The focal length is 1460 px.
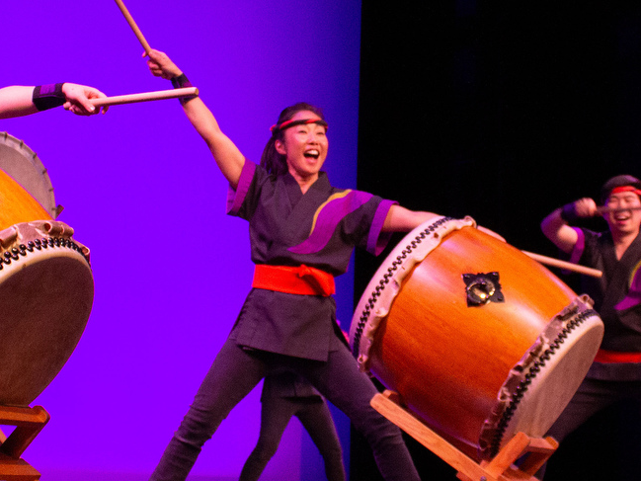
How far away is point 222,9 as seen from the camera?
7.16m

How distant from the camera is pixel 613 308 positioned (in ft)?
14.9

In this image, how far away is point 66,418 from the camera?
640 centimetres

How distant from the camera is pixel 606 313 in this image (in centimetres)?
455

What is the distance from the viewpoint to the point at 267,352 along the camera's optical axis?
370 cm

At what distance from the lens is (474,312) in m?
3.33

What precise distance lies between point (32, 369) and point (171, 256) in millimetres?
4255

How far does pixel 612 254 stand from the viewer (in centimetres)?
462

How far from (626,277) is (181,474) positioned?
165 cm

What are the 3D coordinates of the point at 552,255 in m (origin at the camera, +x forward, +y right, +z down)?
(7.77, 1.24, 0.08)

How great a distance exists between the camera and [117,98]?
2728mm

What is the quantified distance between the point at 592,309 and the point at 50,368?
4.52 feet

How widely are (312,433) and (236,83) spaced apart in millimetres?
1883

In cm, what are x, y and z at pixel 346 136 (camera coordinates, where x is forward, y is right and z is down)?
(792, 14, -57)

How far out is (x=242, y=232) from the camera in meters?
7.15

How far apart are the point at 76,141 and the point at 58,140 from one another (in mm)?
102

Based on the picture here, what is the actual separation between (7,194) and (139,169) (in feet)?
13.9

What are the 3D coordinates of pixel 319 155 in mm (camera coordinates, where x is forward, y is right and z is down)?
(3703, -2, -216)

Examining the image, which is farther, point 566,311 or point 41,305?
point 566,311
